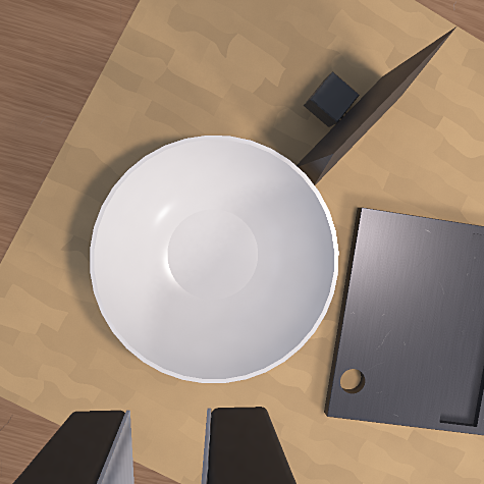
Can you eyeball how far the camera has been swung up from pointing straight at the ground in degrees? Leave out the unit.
7

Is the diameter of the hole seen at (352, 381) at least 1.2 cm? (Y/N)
Y.

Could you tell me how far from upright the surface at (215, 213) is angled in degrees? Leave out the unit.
89

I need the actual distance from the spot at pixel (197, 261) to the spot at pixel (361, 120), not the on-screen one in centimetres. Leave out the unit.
17.5

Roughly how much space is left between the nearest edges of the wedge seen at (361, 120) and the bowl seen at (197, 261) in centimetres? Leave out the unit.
0.7

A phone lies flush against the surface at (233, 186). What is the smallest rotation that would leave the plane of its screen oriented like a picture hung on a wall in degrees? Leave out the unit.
50

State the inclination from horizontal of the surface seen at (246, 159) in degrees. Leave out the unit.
62

